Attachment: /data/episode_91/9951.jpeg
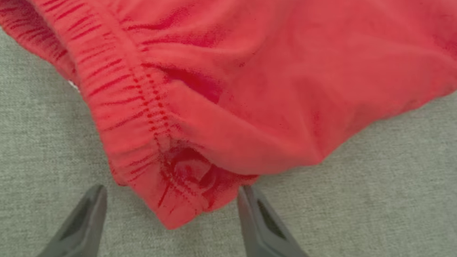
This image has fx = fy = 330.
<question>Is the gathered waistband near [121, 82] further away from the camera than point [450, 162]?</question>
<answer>no</answer>
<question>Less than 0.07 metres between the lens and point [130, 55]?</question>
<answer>no</answer>
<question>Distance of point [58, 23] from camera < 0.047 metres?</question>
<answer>no</answer>
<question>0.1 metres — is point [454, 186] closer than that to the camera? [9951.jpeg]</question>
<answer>no</answer>
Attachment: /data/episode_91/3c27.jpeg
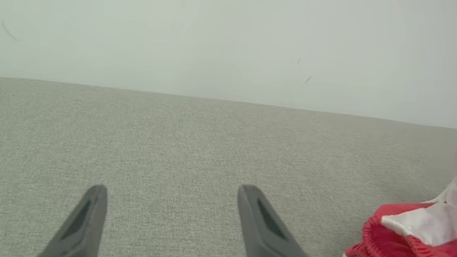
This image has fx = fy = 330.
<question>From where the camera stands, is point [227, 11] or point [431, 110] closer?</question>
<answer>Point [227, 11] is closer.</answer>
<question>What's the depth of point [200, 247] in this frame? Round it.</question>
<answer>Estimated at 0.24 metres.</answer>
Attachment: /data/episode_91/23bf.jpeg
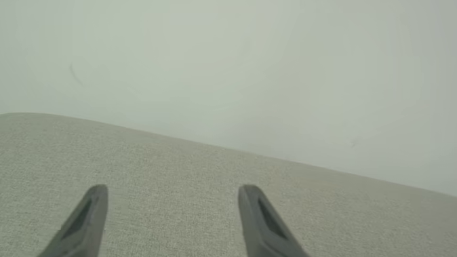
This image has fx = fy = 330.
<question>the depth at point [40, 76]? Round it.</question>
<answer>0.60 metres from the camera.</answer>
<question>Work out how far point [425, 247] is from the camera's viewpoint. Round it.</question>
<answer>0.37 metres.</answer>
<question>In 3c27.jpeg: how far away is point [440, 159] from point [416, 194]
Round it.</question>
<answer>The distance is about 0.12 metres.</answer>
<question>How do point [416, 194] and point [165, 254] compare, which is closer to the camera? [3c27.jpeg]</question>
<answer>I'd say point [165, 254].</answer>
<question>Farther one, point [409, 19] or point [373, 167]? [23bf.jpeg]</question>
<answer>Point [373, 167] is further away.</answer>
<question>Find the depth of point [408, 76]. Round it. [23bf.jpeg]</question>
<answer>It's roughly 0.66 metres from the lens.</answer>
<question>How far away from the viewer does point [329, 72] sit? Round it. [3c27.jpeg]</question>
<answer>It's 0.70 metres away.</answer>
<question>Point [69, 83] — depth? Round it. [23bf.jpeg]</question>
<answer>That's 0.61 metres.</answer>
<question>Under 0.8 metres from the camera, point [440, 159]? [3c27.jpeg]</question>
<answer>yes</answer>
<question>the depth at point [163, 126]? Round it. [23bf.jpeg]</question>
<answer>Its depth is about 0.65 metres.</answer>
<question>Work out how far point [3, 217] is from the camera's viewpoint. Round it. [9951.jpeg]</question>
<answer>Its depth is about 0.10 metres.</answer>
